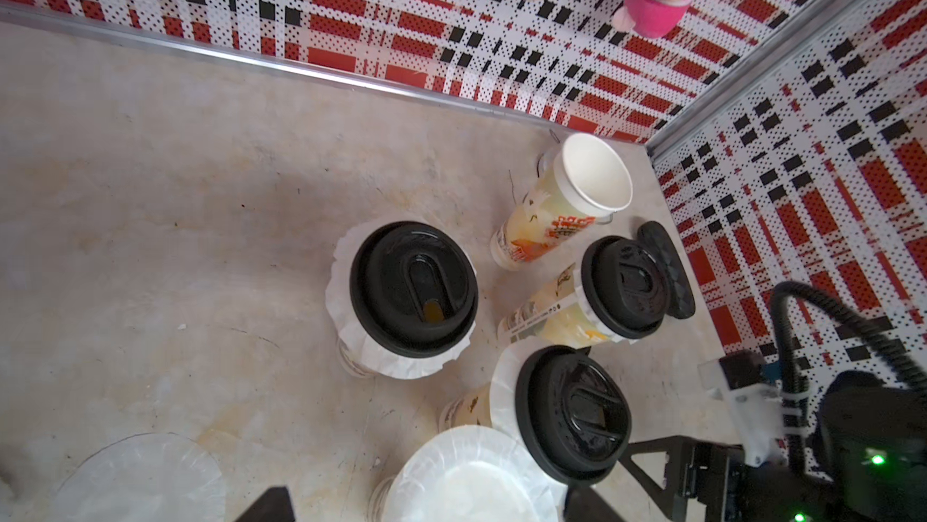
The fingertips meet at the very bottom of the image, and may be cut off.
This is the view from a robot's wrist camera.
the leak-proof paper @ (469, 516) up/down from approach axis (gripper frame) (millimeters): down by 114
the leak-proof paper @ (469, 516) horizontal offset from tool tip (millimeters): right by 25
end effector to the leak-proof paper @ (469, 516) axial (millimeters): 74
